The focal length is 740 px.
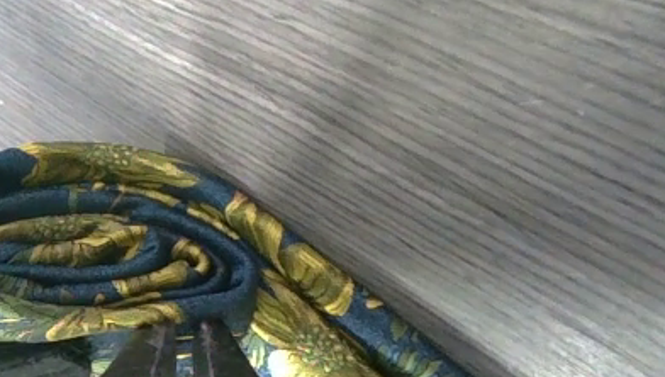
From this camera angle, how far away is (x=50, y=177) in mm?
136

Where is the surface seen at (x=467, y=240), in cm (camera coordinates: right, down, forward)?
(2.0, 0.8, 11.6)

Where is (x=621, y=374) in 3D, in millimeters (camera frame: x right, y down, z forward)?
(41, 27, 112)

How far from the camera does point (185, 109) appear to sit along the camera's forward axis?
0.458ft

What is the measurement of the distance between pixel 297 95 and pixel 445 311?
0.043m

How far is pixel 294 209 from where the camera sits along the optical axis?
0.136 metres

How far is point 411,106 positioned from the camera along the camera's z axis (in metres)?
0.109

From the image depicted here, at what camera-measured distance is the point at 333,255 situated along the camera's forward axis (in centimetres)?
13.6

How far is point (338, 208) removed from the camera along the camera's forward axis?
0.129 m

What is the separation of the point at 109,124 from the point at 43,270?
0.044 meters

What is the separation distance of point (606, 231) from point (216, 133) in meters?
0.069

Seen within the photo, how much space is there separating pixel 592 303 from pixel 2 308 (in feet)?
0.305

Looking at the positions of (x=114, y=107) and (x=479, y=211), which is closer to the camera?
(x=479, y=211)

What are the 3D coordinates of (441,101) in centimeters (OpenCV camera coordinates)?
(1.4, -1.2, 10.5)

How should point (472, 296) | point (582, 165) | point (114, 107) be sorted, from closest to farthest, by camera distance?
point (582, 165), point (472, 296), point (114, 107)

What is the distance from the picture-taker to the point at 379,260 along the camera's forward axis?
13.0 cm

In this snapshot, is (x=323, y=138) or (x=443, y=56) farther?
(x=323, y=138)

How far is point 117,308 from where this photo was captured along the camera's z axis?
12.6cm

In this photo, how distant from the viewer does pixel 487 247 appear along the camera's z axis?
11.4 centimetres

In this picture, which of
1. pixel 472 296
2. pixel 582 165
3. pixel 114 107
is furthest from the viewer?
pixel 114 107

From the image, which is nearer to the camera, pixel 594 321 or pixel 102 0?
pixel 594 321
